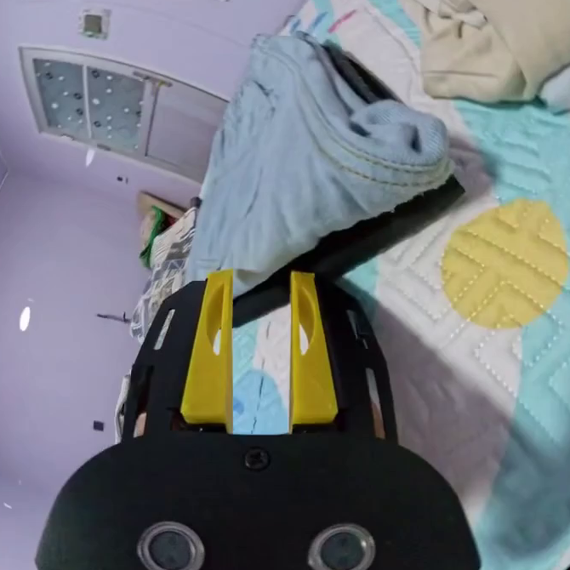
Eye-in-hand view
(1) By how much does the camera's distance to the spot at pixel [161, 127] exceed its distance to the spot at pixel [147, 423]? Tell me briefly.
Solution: 102.4 cm farther.
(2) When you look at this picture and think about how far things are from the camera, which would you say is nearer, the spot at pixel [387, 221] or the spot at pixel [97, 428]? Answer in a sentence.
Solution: That would be the spot at pixel [387, 221].
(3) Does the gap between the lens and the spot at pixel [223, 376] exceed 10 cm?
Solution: no
